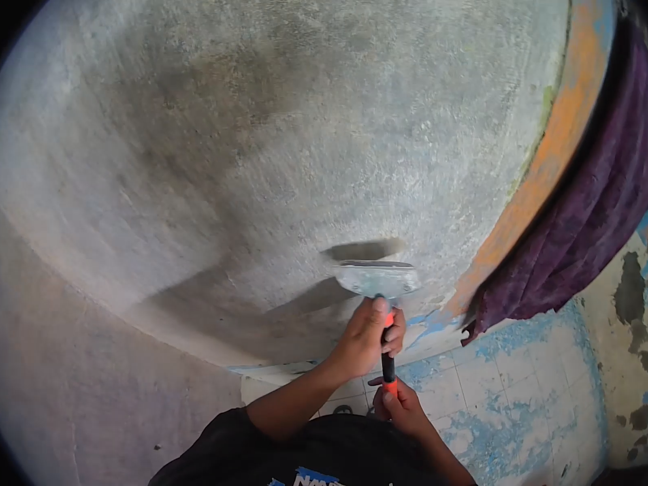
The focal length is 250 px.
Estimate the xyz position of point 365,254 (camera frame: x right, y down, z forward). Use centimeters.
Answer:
(5.6, 1.5, 33.8)

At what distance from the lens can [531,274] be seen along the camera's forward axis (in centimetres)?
37.8

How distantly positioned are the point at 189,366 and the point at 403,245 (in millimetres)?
696

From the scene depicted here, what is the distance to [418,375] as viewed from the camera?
4.340 ft

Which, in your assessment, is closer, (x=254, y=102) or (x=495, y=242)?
(x=254, y=102)

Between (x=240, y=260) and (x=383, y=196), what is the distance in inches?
7.52

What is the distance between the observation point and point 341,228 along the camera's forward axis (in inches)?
11.33

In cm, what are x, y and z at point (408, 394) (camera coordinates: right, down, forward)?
(14.1, 25.7, 34.8)

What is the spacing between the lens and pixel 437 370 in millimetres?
1318

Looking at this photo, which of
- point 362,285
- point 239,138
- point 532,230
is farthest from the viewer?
point 532,230

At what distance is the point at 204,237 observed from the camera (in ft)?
0.86

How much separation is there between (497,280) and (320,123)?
515mm

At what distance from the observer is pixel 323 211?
0.26m

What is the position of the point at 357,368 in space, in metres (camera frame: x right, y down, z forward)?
(0.040, 0.154, 0.276)

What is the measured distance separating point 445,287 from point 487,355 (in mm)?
1352

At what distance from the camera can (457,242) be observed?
349 millimetres

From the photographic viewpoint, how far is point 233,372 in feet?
2.78

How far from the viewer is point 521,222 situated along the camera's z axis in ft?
1.10

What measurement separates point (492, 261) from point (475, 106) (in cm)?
36.8

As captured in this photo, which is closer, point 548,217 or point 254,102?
point 254,102

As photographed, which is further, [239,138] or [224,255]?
[224,255]

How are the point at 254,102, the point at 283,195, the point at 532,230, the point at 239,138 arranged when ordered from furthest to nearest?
the point at 532,230 → the point at 283,195 → the point at 239,138 → the point at 254,102

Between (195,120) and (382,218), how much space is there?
0.22m
